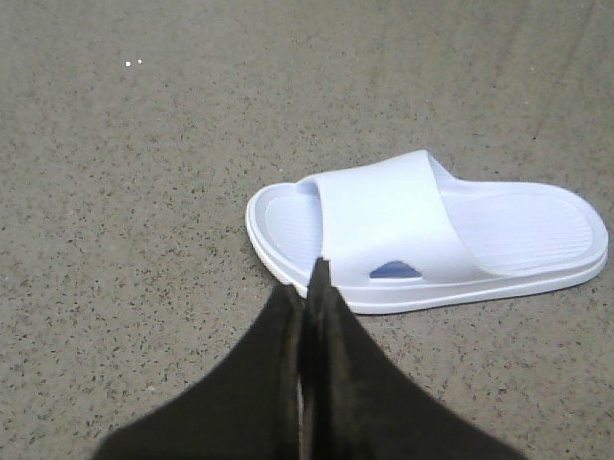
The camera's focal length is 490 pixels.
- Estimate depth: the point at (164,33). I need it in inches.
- The depth is 20.8 inches.
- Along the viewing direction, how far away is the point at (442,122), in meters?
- Its depth is about 0.433 meters.
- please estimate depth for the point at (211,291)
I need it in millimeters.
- Around 306 millimeters.
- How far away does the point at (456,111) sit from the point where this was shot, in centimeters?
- That's 44.6 centimeters.
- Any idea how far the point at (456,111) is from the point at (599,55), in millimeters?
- About 216 millimeters.
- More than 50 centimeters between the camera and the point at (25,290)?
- No.
